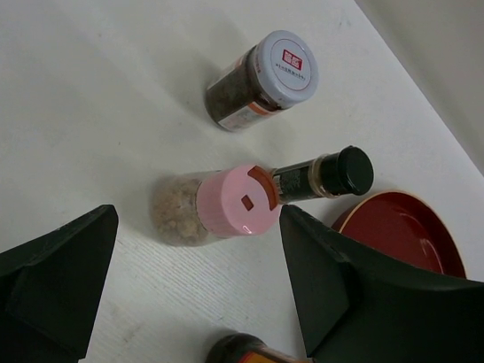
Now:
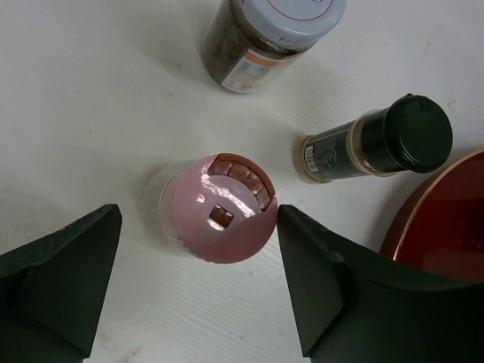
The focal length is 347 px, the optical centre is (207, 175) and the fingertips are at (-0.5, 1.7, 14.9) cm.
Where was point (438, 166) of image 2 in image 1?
[363, 193]
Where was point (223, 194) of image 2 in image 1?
[251, 190]
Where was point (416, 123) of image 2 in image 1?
[355, 163]
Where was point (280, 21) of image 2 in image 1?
[281, 87]
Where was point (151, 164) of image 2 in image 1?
[160, 175]
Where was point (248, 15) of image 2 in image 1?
[261, 80]
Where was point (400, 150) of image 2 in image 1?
[346, 179]
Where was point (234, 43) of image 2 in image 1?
[242, 96]
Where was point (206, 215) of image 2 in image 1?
[240, 198]
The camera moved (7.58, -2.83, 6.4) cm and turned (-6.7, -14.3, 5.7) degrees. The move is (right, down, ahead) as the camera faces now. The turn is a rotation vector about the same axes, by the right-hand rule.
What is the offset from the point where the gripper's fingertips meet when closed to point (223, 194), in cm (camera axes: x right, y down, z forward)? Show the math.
Match in image 1: (251, 190)
Lens distortion: small
With the camera's turn undone = (251, 190) rotated by (6.7, 14.3, -5.7) degrees = (343, 140)
Shift in x = 343 - 223 = 120 px
Pixels from centre = 343 - 207 = 136 px
Depth = (focal length × move right - pixels from centre × move ahead) / shift = (347 × 7.58 - 136 × 6.4) / 120 = (2630.26 - 870.4) / 120 = 1759.86 / 120 = 14.7 cm
Right of the camera = (x - centre x) × depth / focal length = (223 - 207) × 14.7 / 347 = 0.7 cm
Down from the camera = (y - centre y) × depth / focal length = (194 - 175) × 14.7 / 347 = 0.8 cm
From the fingertips = (right, down, depth) - fingertips = (0.7, 0.8, 14.7) - (-0.5, 1.7, 14.9) = (1.2, -0.9, -0.2) cm
Between the fingers? yes
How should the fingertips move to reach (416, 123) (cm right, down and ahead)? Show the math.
Match in image 1: (355, 163)
Lens distortion: small
With the camera's turn undone = (355, 163) rotated by (6.7, 14.3, -5.7) degrees = (471, 95)
Shift in x = 471 - 416 = 55 px
Pixels from centre = 471 - 207 = 264 px
Depth = (focal length × move right - pixels from centre × move ahead) / shift = (347 × 7.58 - 264 × 6.4) / 55 = (2630.26 - 1689.6) / 55 = 940.66 / 55 = 17.1 cm
Right of the camera = (x - centre x) × depth / focal length = (416 - 207) × 17.1 / 347 = 10.3 cm
Down from the camera = (y - centre y) × depth / focal length = (123 - 175) × 17.1 / 347 = -2.6 cm
From the fingertips = (right, down, depth) - fingertips = (10.3, -2.6, 17.1) - (-0.5, 1.7, 14.9) = (10.8, -4.3, 2.2) cm
Between the fingers? no
